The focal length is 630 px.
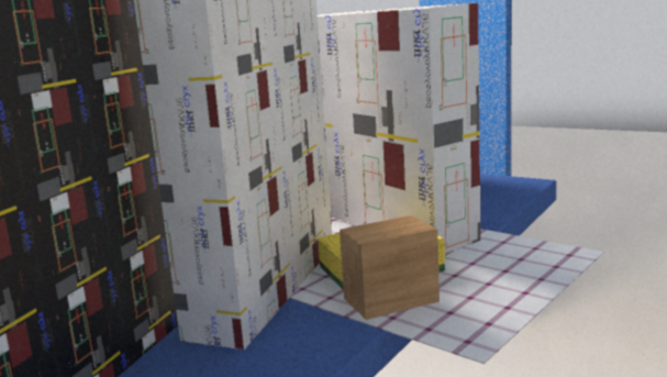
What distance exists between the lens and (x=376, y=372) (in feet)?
1.528

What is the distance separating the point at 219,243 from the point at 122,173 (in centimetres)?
8.2

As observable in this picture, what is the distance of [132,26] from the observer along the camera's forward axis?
427mm

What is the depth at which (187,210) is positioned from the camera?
0.435 meters

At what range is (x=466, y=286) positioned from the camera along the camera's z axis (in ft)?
1.758

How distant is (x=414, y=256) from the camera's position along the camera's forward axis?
492mm

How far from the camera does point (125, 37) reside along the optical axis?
42.1 centimetres

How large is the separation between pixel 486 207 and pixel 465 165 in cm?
15.1

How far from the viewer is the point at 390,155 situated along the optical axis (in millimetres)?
621

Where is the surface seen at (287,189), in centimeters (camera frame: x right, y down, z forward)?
(-3.8, 0.1, 51.9)

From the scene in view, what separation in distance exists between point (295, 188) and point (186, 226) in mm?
122

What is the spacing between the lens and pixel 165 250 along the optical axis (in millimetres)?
475

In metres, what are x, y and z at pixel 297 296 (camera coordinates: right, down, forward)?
(-0.031, 0.090, 0.534)

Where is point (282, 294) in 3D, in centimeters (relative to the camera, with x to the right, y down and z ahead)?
(-4.1, 8.6, 51.7)

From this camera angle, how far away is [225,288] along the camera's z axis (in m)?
0.443

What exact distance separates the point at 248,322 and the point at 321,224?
16.3 centimetres

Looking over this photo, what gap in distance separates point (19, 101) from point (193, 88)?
0.357 feet
